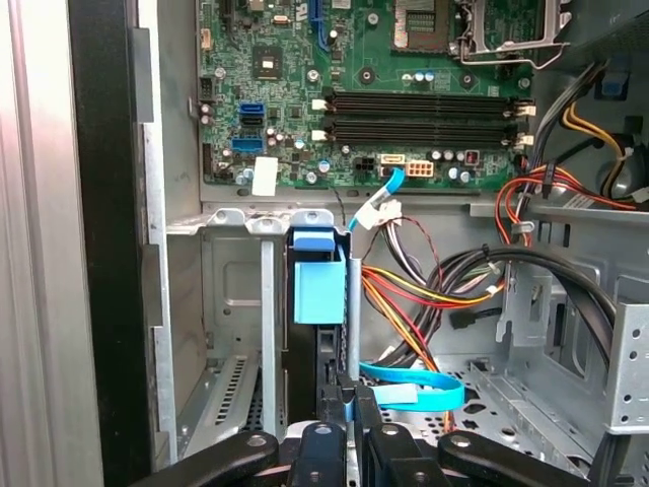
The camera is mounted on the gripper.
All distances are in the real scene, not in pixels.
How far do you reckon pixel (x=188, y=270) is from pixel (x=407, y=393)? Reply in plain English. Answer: Straight line: 167 mm.
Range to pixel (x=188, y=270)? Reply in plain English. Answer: Estimated at 275 mm.
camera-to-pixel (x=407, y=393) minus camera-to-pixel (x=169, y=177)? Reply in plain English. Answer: I'd say -40 mm.
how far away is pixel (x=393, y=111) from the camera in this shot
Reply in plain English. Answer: It's about 288 mm away.
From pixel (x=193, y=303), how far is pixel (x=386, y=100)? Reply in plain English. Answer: ~201 mm
